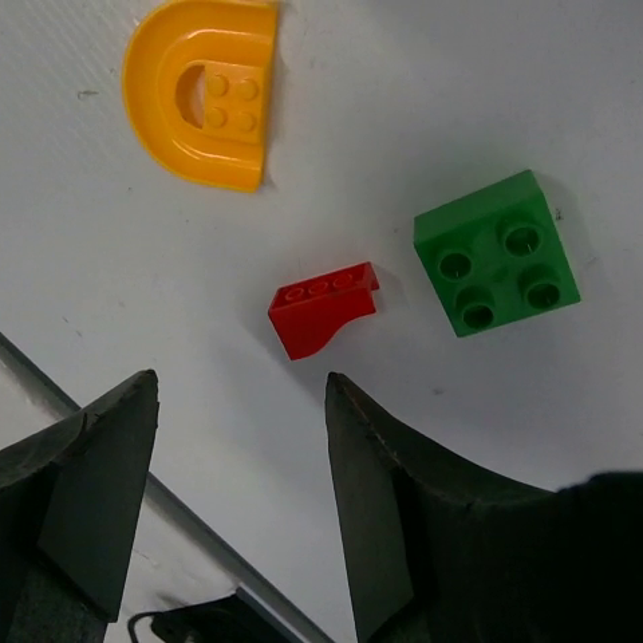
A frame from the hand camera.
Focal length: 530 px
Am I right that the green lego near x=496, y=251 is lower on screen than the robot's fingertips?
No.
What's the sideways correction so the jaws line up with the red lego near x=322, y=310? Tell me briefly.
Around 0.9 inches to the right.
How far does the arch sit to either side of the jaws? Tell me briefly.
Maybe 0.4 inches to the left.
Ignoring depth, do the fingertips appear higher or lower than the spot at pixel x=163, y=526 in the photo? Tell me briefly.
The fingertips are higher in the photo.
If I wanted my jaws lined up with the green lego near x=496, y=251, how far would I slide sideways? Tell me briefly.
Just about 2.5 inches to the right.
